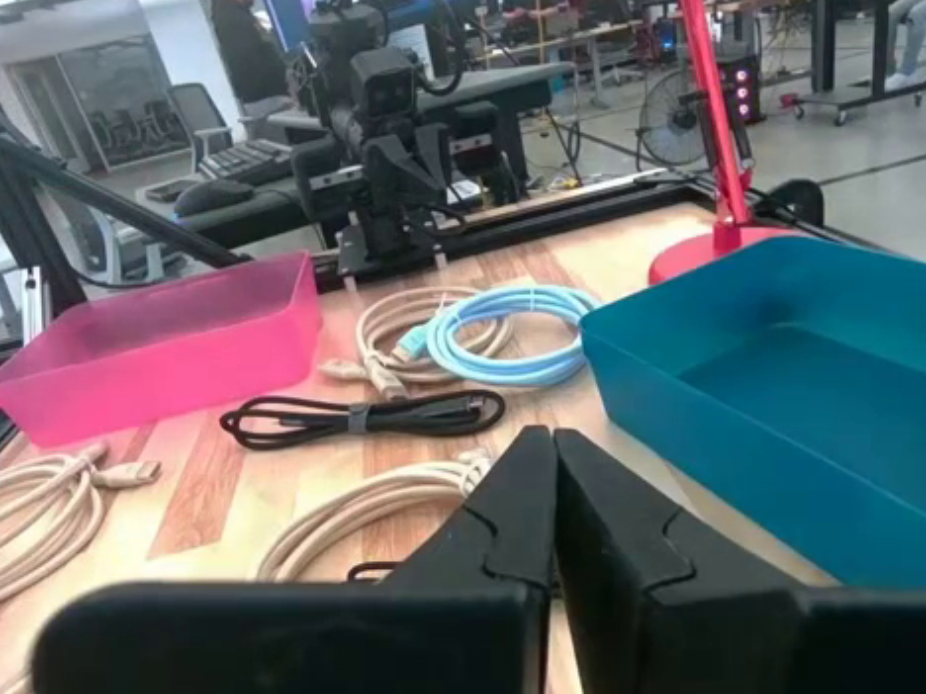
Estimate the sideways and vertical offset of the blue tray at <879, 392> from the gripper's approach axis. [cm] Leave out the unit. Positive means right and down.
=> +21.9, +10.6
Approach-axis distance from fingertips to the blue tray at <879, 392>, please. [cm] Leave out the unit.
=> 25.1
